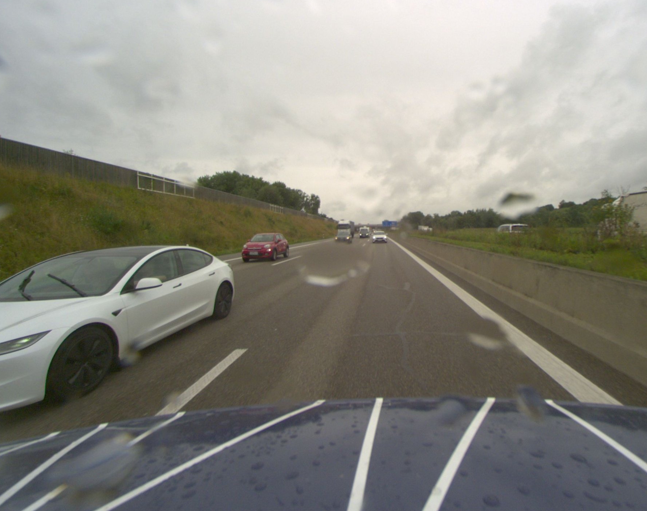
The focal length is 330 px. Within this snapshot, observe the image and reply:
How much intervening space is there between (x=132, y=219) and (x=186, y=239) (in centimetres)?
397

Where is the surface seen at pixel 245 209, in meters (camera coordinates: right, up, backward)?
(-12.30, 7.71, -57.82)

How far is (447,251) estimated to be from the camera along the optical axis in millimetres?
12093

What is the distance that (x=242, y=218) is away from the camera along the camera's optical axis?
52445 millimetres

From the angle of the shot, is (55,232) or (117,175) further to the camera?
(117,175)

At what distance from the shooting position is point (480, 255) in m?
8.13

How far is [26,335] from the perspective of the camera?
150 inches

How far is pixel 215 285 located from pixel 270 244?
13171 millimetres

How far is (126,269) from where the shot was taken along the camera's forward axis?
5.02 m

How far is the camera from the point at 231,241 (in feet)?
124

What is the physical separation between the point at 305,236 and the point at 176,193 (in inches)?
1214

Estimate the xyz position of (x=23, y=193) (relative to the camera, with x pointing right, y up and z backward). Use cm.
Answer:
(-1778, 386, -2343)

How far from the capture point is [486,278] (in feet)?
24.2

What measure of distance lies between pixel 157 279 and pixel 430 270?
967cm

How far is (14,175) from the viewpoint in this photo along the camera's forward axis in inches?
958

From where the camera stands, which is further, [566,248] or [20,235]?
[20,235]

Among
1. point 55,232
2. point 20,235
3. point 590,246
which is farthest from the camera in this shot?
point 55,232

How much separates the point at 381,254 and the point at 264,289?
12.4 metres

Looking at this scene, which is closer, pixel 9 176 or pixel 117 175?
pixel 9 176

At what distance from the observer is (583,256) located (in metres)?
6.43

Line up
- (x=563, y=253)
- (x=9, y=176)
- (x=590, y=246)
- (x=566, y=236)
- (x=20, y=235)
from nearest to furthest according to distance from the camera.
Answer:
(x=590, y=246) < (x=563, y=253) < (x=566, y=236) < (x=20, y=235) < (x=9, y=176)

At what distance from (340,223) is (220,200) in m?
25.9

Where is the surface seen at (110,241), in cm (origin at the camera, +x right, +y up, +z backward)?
(-1278, 96, -2318)
